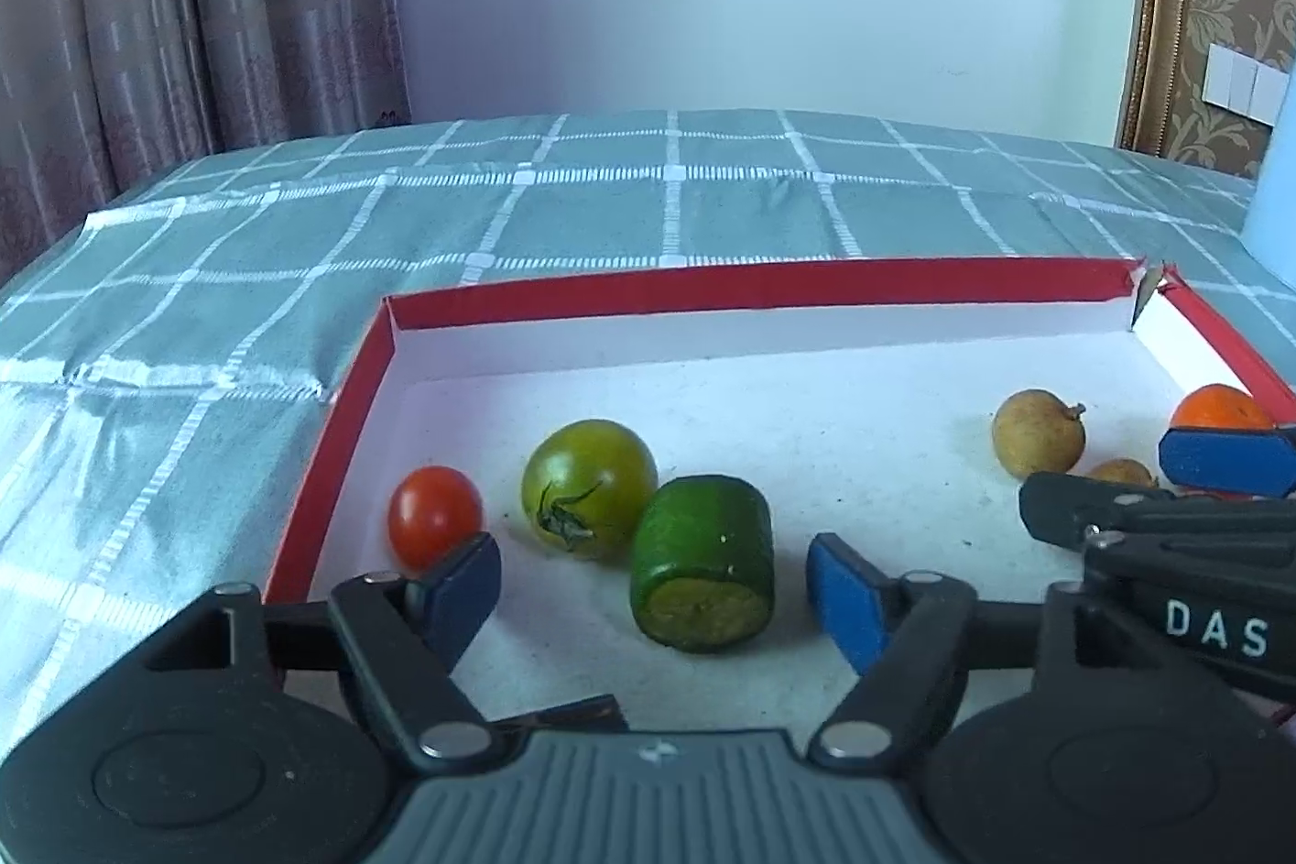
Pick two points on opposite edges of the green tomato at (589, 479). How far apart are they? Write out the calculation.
Actual span ~ 3.4 cm
Endpoints: (556, 548), (617, 424)
Apparent span = sqrt((617 - 556)**2 + (548 - 424)**2) = 138 px
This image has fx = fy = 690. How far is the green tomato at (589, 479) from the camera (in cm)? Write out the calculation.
Depth = focal length * actual span / apparent span = 690 * 3.4 / 138 = 17.0 cm
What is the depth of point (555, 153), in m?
0.45
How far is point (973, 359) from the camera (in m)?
0.24
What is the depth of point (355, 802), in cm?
4.8
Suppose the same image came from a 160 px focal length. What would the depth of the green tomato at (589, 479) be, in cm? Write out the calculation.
Depth = focal length * actual span / apparent span = 160 * 3.4 / 138 = 3.9 cm
